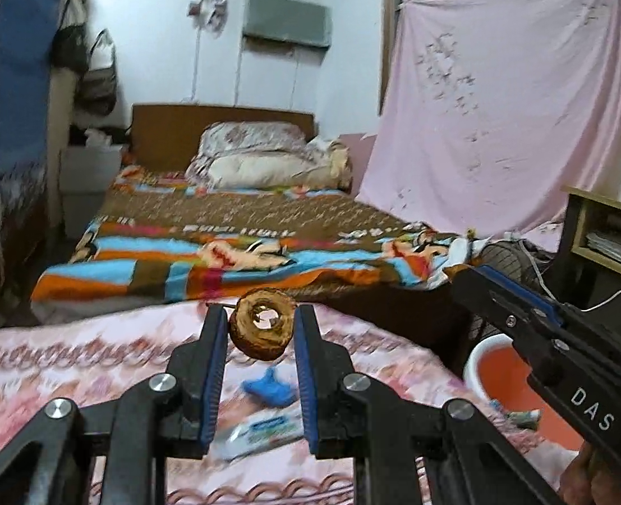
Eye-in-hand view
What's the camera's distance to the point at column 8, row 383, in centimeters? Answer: Looks like 20.9 centimeters.
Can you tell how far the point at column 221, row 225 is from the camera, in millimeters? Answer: The camera is 1225 millimeters from the point at column 221, row 225.
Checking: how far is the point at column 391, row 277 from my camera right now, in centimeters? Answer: 84.1 centimeters.
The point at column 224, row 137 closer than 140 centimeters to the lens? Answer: no
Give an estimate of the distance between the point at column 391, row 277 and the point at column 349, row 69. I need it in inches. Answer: Approximately 77.7 inches.
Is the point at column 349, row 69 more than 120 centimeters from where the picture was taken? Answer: yes
